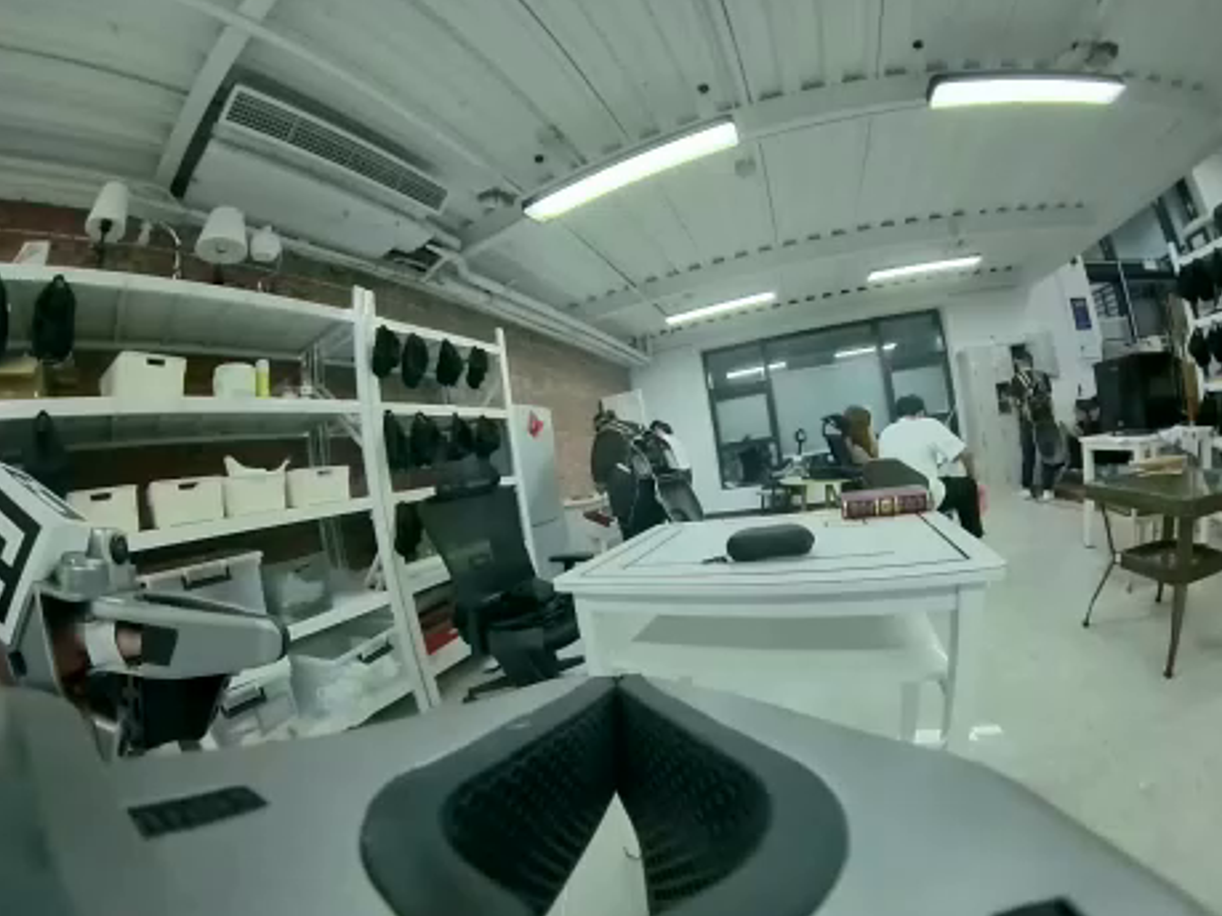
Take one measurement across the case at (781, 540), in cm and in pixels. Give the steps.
Physical size ≈ 16.6 cm
Edge pixels: (726, 547), (814, 537)
Apparent size = √((814 − 726)² + (547 − 537)²) = 89 px
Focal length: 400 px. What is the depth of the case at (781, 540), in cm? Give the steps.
Distance = focal length × physical size ÷ apparent size = 400 × 16.6 ÷ 89 = 74.6 cm
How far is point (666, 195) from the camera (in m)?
2.65
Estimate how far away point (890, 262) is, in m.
3.86
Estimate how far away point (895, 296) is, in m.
4.57
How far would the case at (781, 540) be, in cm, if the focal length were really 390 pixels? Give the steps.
Distance = focal length × physical size ÷ apparent size = 390 × 16.6 ÷ 89 = 72.7 cm
